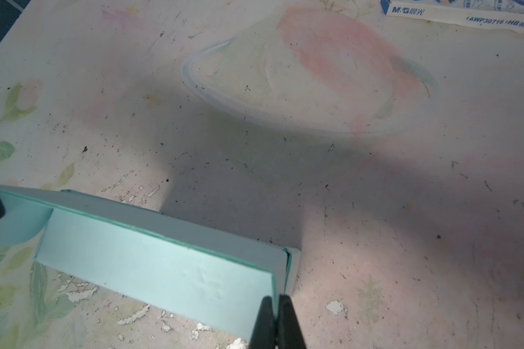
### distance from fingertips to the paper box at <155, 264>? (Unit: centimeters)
about 6.4 cm

